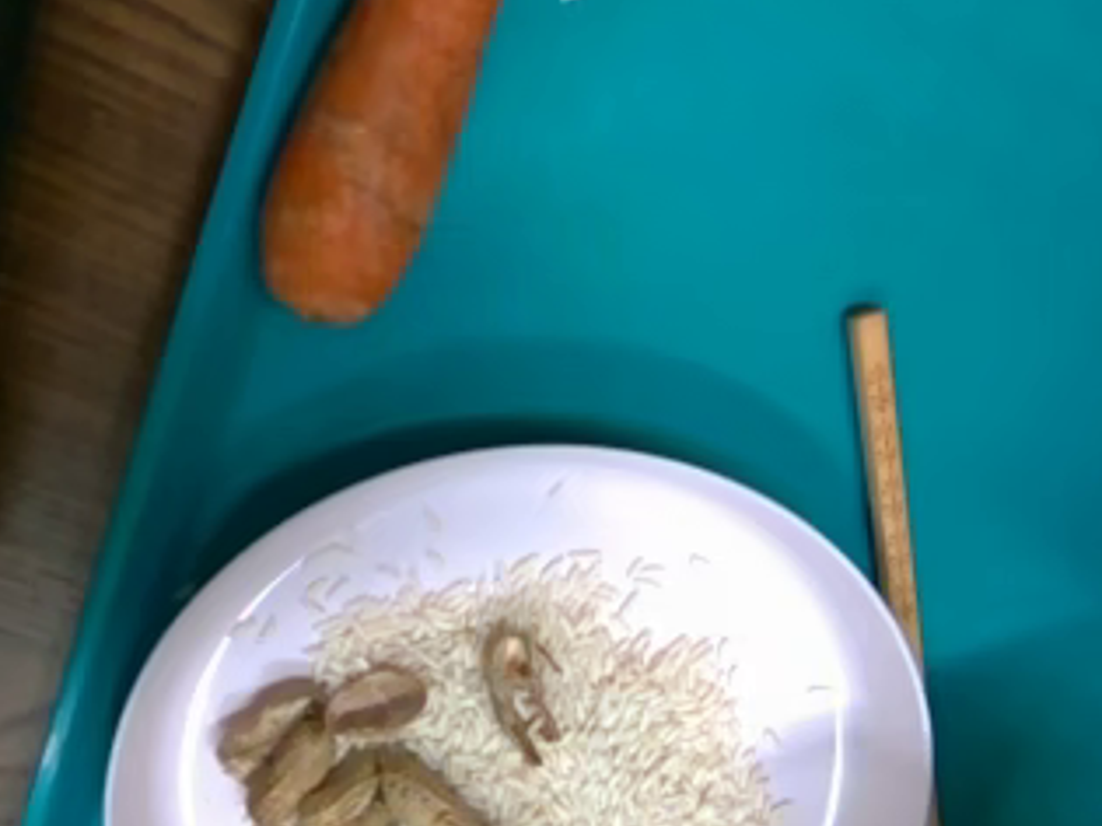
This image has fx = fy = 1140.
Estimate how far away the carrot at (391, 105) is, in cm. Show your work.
Real size ~ 2.6 cm
Opposite edges: (315, 79), (461, 129)
Apparent size = sqrt((461 - 315)**2 + (129 - 79)**2) = 154 px
Depth = focal length * real size / apparent size = 1140 * 2.6 / 154 = 19.2 cm
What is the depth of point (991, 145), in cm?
22.2
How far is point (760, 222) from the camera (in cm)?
22.4
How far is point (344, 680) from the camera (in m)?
0.24
